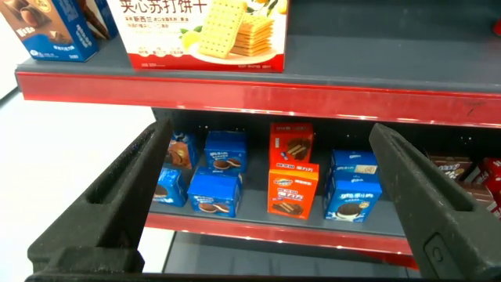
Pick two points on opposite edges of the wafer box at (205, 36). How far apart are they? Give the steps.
True size ≈ 20.2 cm
Endpoints: (121, 36), (285, 36)
Size in pixels = 285 − 121 = 164 px
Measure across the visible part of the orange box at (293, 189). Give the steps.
True size ≈ 11.5 cm
Endpoints: (268, 187), (315, 192)
Size in pixels = √((315 − 268)² + (192 − 187)²) = 47 px
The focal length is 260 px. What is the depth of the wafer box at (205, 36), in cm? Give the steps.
Depth = focal length × true size ÷ size in pixels = 260 × 20.2 ÷ 164 = 32.0 cm
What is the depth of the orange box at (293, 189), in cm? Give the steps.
Depth = focal length × true size ÷ size in pixels = 260 × 11.5 ÷ 47 = 63.6 cm
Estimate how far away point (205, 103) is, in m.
0.357
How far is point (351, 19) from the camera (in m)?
0.447
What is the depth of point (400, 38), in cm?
40.1
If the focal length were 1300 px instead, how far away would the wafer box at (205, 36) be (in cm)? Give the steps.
Depth = focal length × true size ÷ size in pixels = 1300 × 20.2 ÷ 164 = 160.1 cm
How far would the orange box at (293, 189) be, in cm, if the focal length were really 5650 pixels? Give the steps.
Depth = focal length × true size ÷ size in pixels = 5650 × 11.5 ÷ 47 = 1382.4 cm
